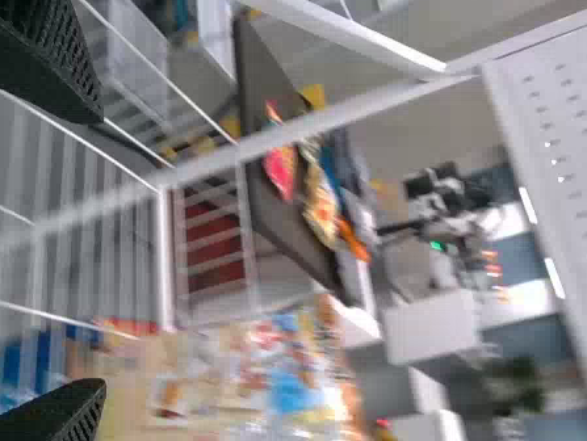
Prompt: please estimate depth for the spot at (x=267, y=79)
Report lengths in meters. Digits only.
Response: 1.670

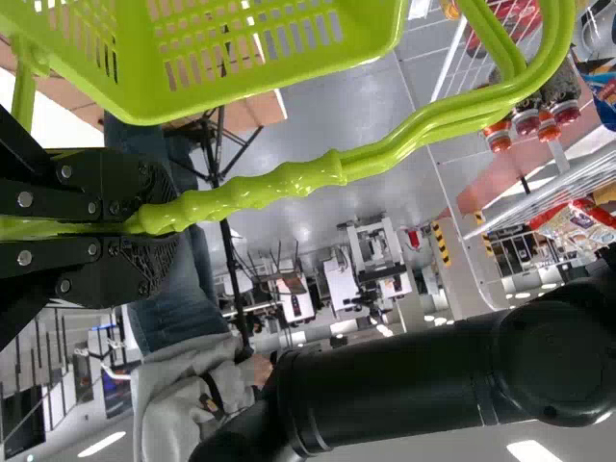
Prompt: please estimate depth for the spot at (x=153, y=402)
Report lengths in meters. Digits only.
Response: 1.061

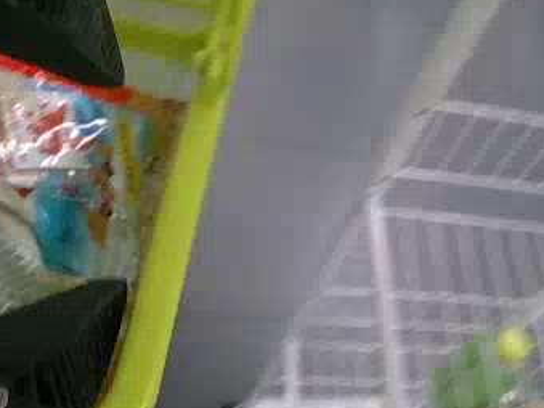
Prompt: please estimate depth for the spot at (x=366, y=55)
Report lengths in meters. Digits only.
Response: 1.602

